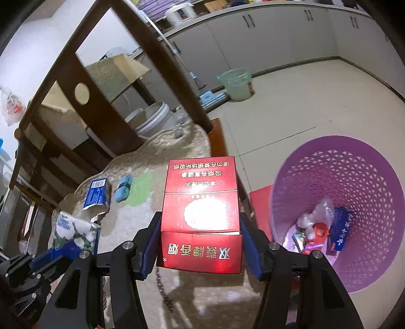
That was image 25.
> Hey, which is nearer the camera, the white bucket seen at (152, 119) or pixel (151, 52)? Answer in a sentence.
Pixel (151, 52) is the nearer one.
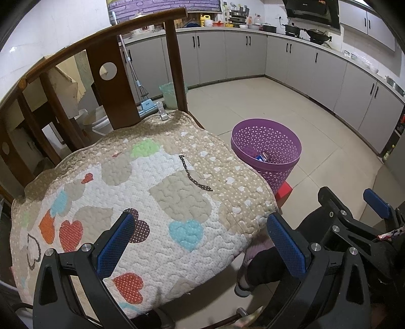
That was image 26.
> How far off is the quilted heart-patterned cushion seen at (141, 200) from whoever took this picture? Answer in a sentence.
The quilted heart-patterned cushion seen at (141, 200) sits about 293 mm away.
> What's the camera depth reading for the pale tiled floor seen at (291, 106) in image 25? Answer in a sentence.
It's about 829 mm away.
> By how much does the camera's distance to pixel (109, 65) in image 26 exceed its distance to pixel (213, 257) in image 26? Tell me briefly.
Roughly 827 mm.
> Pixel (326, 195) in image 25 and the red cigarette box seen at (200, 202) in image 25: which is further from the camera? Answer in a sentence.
It's pixel (326, 195) in image 25.
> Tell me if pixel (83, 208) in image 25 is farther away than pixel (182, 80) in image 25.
yes
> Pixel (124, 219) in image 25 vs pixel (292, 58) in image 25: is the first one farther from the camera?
no
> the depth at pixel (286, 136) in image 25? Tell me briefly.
Maybe 728 mm.
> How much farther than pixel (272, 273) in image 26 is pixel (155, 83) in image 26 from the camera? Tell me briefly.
Looks like 1116 mm.
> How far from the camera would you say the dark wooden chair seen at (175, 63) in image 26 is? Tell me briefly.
Roughly 350 mm.
